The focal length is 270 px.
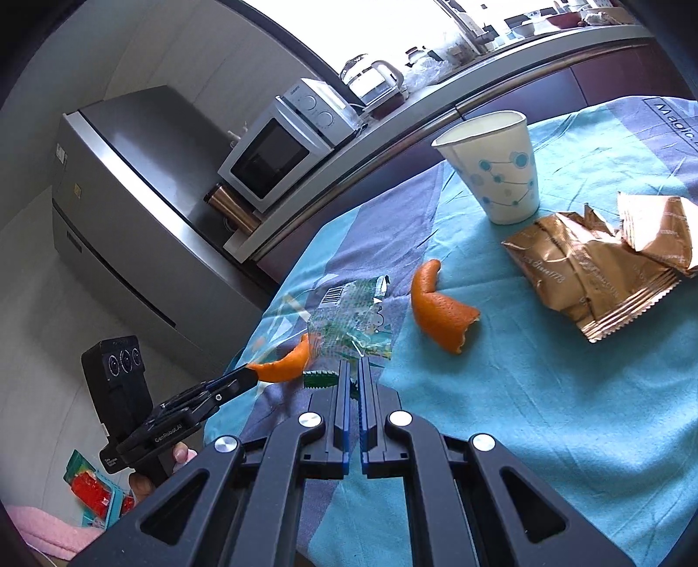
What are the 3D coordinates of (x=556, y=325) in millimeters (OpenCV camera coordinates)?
(110, 12, 113)

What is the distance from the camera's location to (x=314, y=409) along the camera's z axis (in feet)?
0.292

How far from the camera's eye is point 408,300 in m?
0.214

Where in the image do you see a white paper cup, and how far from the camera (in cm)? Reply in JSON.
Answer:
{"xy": [497, 170], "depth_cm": 15.0}

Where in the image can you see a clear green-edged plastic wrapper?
(349, 321)

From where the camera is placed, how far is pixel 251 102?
0.900 meters

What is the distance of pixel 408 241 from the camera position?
0.893 feet

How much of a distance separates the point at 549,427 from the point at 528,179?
162 mm

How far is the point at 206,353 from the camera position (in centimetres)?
112.5

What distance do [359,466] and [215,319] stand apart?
0.928 meters

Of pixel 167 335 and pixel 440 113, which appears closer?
pixel 440 113

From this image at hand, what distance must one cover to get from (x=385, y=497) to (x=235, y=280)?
2.636ft

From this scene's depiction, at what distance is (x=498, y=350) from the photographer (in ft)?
0.432

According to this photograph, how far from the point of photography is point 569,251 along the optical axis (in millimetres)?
103

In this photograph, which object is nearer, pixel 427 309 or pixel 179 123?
pixel 427 309

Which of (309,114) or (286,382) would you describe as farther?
(309,114)

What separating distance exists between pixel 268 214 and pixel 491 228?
2.565ft

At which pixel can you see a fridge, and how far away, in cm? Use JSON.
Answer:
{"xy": [131, 218], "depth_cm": 62.7}

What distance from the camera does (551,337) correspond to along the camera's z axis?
0.111 m

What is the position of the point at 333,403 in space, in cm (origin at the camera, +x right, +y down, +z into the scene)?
(-0.6, 3.6, 9.2)
